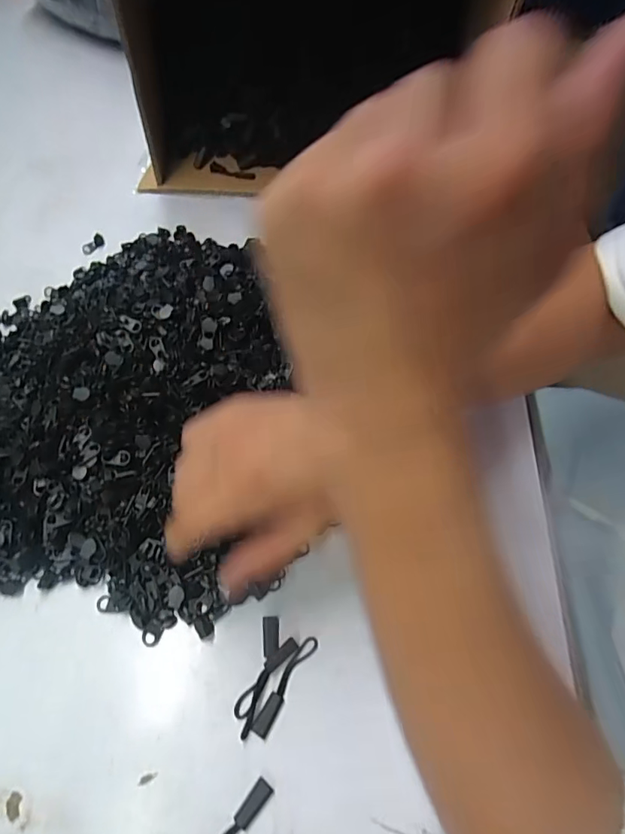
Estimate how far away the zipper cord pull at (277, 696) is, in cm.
28.8
